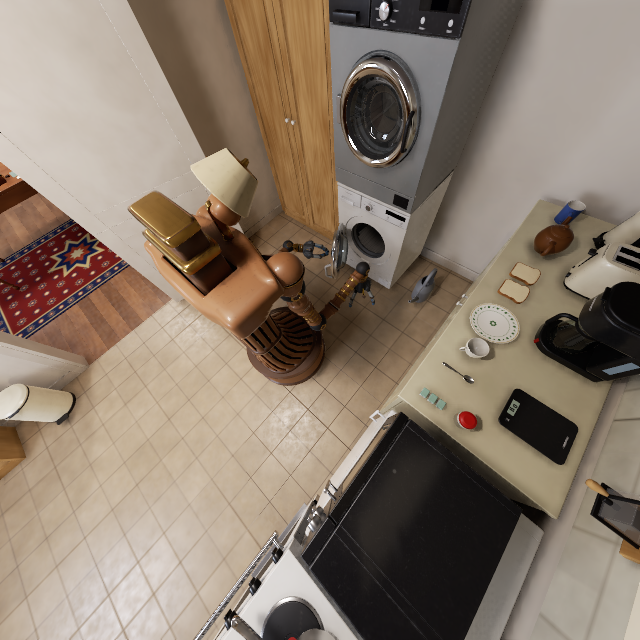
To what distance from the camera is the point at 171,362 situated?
82.83 inches

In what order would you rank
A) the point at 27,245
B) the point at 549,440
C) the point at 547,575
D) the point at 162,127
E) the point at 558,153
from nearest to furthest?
1. the point at 547,575
2. the point at 549,440
3. the point at 558,153
4. the point at 162,127
5. the point at 27,245

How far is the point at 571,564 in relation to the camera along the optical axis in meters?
0.649

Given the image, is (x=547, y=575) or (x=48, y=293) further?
(x=48, y=293)

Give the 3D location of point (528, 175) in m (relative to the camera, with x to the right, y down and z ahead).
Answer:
(1.244, -0.862, 1.391)

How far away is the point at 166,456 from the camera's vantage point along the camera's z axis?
1.758 m

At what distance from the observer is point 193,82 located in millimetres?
1611

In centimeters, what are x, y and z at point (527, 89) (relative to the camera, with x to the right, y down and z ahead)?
(103.5, -115.0, 116.3)

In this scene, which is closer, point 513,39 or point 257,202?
point 513,39

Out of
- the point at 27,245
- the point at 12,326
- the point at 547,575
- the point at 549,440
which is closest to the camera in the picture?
the point at 547,575

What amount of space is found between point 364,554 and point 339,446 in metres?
1.141

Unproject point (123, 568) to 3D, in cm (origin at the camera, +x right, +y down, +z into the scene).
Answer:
(-125.5, 158.7, 148.9)

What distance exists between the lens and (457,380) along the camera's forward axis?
968 mm

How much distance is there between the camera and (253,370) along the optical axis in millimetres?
1994

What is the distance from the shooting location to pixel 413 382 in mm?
982

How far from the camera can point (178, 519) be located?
1575 mm

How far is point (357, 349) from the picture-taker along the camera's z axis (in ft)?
6.515

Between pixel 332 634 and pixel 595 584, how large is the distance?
2.288 feet

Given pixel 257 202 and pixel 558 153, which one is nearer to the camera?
pixel 558 153

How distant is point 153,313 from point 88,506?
1.565 meters

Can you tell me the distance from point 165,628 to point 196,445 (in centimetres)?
93.3

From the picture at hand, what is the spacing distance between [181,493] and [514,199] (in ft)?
9.888

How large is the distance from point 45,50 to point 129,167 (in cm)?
48.7
